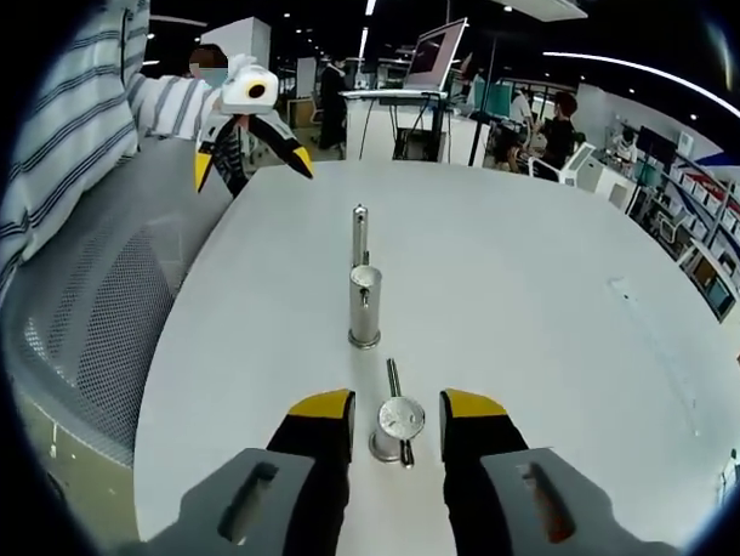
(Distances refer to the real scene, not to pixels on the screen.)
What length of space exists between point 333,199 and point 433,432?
1.113 feet

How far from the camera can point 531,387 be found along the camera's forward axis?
15.9 centimetres

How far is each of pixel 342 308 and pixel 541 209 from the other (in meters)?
0.449

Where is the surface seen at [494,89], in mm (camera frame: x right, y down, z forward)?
(843, -1326, 1285)

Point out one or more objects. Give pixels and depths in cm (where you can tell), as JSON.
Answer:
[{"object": "silver metal pin", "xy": [400, 419]}, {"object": "cotter pin", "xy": [393, 375], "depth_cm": 16.6}, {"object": "dark-and-white striped sleeve", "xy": [149, 102]}]

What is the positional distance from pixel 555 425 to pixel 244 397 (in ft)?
0.747

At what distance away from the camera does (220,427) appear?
0.431 ft

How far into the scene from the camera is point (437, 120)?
2.387 feet

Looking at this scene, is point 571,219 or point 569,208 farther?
point 569,208

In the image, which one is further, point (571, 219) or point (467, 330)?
point (571, 219)

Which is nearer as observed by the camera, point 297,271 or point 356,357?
point 356,357

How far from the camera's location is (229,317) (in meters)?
0.204

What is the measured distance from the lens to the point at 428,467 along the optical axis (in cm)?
12.2

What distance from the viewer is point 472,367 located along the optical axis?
0.580 ft

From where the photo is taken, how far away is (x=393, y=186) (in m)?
0.432

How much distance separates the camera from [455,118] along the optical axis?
163.7 centimetres

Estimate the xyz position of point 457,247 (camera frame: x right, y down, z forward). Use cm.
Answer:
(10.6, -3.8, 29.7)

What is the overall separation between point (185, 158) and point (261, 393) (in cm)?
38.3
